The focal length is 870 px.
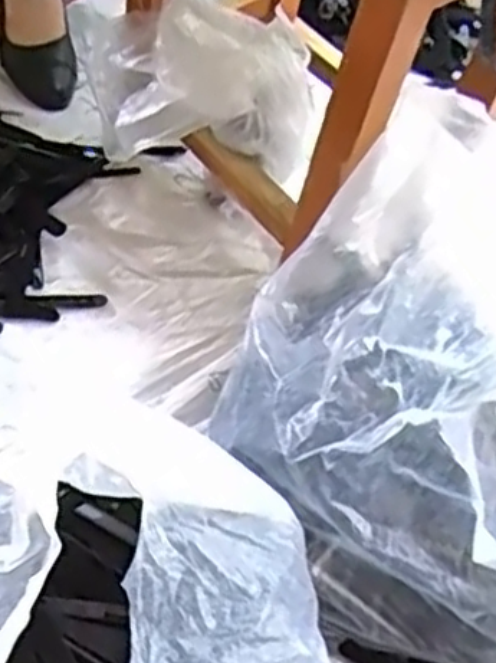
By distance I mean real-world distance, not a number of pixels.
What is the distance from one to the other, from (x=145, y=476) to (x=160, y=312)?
0.547ft

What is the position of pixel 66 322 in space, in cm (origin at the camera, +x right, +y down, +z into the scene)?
(-17.6, -0.8, 83.0)

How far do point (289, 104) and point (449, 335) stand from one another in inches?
11.12

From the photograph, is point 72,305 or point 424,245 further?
point 72,305

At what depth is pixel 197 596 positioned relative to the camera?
569 millimetres

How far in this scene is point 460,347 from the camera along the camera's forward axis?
63.5 centimetres

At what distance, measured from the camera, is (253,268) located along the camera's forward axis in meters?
0.892

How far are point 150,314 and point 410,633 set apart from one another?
0.370 metres

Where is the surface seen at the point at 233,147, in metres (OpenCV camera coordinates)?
(-0.016, -0.180, 0.866)

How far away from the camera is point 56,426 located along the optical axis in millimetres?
763

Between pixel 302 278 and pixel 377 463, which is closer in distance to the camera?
pixel 377 463

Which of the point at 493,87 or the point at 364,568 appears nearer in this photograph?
the point at 364,568

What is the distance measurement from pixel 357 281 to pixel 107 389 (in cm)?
24.3

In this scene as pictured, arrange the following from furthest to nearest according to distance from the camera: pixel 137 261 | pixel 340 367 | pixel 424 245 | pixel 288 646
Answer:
pixel 137 261
pixel 424 245
pixel 340 367
pixel 288 646

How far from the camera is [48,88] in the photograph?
98.8cm

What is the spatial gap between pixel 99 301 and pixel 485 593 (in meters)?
0.434

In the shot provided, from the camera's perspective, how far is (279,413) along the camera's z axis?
0.650m

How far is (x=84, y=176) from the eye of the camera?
913 millimetres

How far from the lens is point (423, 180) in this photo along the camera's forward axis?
73.0 centimetres

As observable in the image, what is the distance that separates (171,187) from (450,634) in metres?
0.520

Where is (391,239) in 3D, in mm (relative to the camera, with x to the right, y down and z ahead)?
(114, -74, 733)

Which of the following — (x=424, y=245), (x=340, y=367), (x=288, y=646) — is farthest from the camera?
(x=424, y=245)

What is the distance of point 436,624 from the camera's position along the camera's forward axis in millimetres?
653
